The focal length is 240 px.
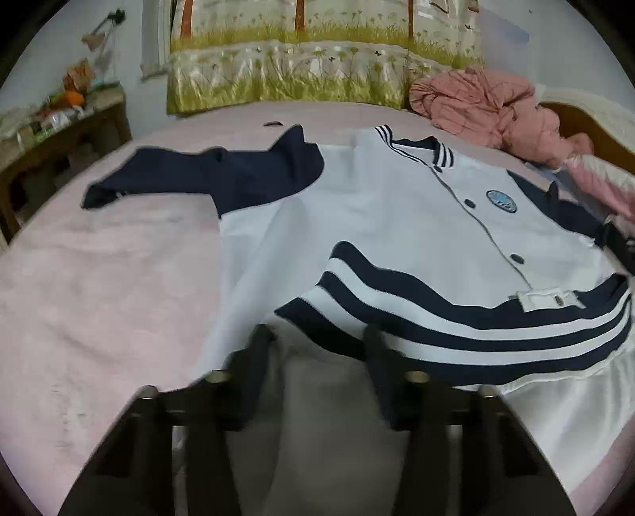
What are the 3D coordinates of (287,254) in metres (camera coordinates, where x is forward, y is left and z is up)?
(0.176, 0.021, 0.010)

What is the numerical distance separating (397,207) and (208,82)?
1114 mm

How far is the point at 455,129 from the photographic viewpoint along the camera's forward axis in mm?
695

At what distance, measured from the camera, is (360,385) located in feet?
0.352

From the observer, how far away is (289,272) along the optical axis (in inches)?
6.55

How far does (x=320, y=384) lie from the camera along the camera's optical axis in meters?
0.109

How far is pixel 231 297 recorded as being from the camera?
0.141 m

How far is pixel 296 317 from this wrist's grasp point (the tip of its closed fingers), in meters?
0.023

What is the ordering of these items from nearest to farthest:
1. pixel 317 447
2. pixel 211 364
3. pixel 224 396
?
1. pixel 224 396
2. pixel 317 447
3. pixel 211 364

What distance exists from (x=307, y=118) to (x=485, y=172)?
496 mm

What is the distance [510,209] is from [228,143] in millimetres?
531

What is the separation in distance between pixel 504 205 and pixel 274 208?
34.2 cm

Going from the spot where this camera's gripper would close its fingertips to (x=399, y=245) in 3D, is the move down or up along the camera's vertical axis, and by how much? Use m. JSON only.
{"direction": "up", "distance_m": 0.054}

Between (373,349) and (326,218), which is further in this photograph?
(326,218)

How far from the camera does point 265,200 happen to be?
0.746 ft

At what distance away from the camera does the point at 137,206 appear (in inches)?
9.95

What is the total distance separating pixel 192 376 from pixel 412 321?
126 mm

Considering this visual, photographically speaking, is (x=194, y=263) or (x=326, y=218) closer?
(x=194, y=263)

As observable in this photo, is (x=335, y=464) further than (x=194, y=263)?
No

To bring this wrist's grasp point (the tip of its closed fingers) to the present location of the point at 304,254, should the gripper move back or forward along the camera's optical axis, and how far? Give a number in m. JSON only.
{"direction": "forward", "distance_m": 0.053}

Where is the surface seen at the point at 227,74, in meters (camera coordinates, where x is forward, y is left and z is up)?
(0.797, 0.410, 0.883)

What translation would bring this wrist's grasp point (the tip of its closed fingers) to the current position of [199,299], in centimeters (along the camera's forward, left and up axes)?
(2.3, 8.0, 1.3)

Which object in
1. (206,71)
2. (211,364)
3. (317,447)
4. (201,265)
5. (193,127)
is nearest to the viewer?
(317,447)

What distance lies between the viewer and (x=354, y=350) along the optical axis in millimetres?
114

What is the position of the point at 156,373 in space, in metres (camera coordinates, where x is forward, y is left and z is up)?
(0.110, 0.094, -0.062)

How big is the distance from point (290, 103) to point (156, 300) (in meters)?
1.007

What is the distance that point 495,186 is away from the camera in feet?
1.124
